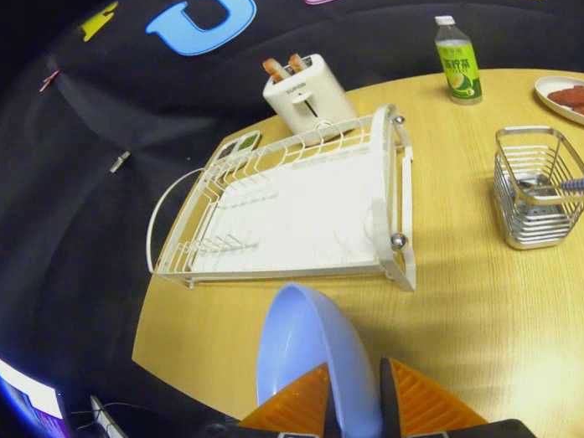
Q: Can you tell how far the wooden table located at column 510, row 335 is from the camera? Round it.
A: 15 centimetres
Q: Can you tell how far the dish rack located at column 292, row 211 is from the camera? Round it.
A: 41 centimetres
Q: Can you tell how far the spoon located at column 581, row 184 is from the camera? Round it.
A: 11 centimetres
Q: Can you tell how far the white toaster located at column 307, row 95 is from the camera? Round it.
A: 40 centimetres
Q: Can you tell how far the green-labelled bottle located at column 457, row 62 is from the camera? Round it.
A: 31 centimetres
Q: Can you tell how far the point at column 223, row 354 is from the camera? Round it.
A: 33 centimetres
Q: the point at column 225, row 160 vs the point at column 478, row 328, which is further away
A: The point at column 225, row 160
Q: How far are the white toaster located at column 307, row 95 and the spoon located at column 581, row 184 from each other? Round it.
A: 39 centimetres
